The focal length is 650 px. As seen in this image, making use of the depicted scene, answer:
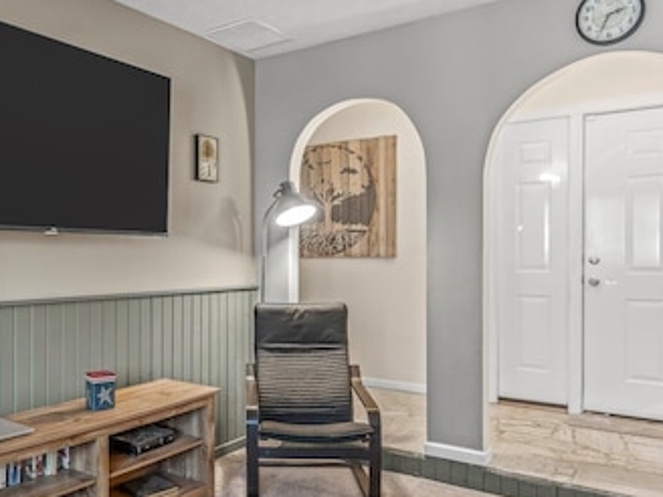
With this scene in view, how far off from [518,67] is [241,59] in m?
1.57

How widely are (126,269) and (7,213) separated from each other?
0.81 metres

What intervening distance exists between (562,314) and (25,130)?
3.75 m

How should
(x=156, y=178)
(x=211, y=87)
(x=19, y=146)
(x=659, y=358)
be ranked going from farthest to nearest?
(x=659, y=358)
(x=211, y=87)
(x=156, y=178)
(x=19, y=146)

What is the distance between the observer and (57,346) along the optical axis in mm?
2677

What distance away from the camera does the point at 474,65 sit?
3.48 metres

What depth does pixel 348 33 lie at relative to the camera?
147 inches

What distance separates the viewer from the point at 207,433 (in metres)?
2.90

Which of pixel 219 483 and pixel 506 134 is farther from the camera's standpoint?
pixel 506 134

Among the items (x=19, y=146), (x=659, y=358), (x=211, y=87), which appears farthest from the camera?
(x=659, y=358)

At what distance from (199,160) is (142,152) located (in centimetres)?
55

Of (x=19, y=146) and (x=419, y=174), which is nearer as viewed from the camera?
(x=19, y=146)

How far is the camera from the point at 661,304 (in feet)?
14.8

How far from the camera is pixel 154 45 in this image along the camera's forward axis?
329cm

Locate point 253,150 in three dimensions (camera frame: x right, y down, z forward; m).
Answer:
(-0.50, -0.61, 4.05)

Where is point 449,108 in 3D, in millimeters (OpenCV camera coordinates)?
(581, -722, 3544)

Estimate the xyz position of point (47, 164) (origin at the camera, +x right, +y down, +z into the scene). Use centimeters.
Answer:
(-117, -35, 252)

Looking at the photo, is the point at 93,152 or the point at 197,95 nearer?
the point at 93,152

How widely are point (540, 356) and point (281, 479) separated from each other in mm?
2341

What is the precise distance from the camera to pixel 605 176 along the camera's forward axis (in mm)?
4669

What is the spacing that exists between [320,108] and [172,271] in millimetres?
1327

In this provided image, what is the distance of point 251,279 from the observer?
13.2 feet

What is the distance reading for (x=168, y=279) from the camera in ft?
11.0
